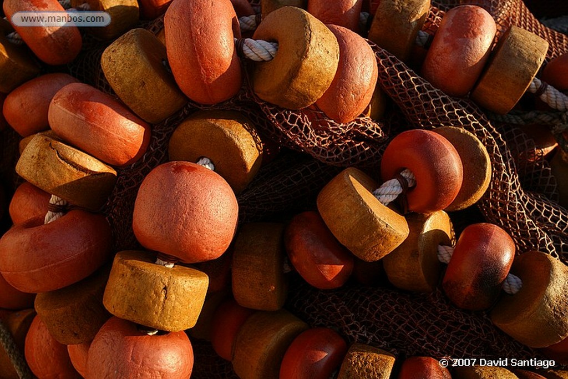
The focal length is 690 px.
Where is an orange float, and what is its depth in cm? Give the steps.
Pixel: (186, 212)
Edges: (138, 192), (233, 233)
Size in pixels = √((233 − 138)² + (233 − 192)²) = 103 px
Actual size ≈ 11.5 cm
Depth = focal length × actual size ÷ size in pixels = 690 × 11.5 ÷ 103 = 77.0 cm
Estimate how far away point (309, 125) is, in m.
0.861
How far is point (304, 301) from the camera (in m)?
0.900
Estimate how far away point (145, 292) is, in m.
0.757
